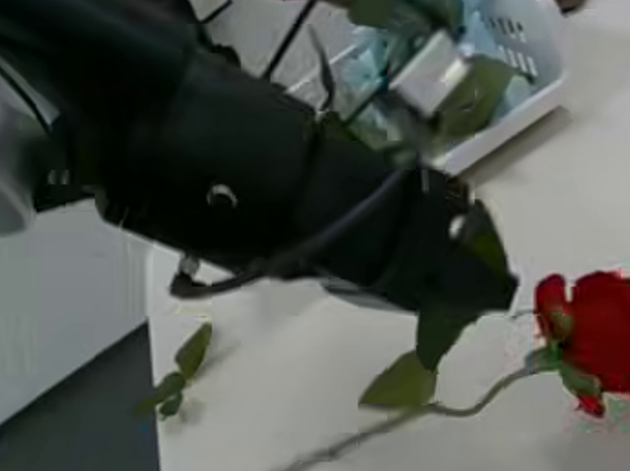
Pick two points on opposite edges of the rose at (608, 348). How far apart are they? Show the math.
Real span ≈ 6.8 cm
Edge pixels: (599, 272), (614, 393)
Span in the image = sqrt((614 - 599)^2 + (393 - 272)^2) = 122 px
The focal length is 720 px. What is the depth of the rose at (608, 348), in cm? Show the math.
Depth = focal length * real span / span in the image = 720 * 6.8 / 122 = 40.1 cm
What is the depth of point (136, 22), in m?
0.277
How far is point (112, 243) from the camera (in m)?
2.518
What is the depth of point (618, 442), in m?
0.442
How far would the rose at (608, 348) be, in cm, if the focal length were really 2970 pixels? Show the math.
Depth = focal length * real span / span in the image = 2970 * 6.8 / 122 = 165.5 cm
